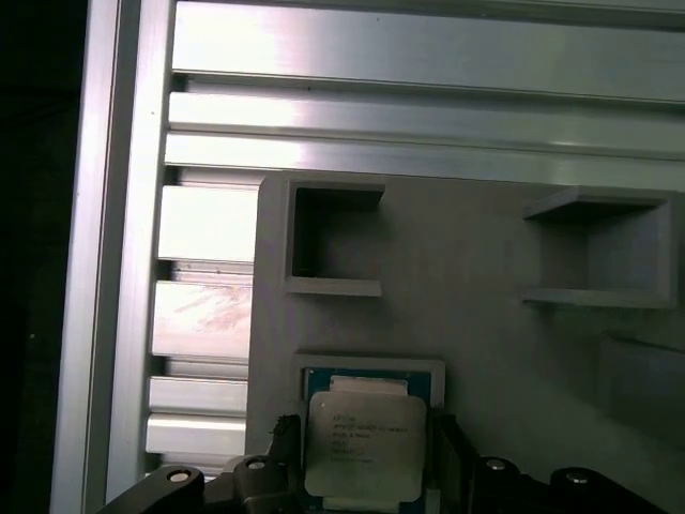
Query: Distance from camera to the spot at (x=603, y=265): does it exceed 30 centimeters? Return JSON.
Result: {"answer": false}
Query: 20 centimeters: is the cpu near (x=358, y=441) farther than that from the camera? Return JSON.
Result: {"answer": false}
Query: Check: the spot at (x=608, y=168) nearer than 9 centimeters to camera? Return JSON.
Result: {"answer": false}
Query: What's the distance from my viewpoint to the spot at (x=333, y=160)? I need it in centimetres. No need to be exact. Return JSON.
Result: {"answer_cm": 18}
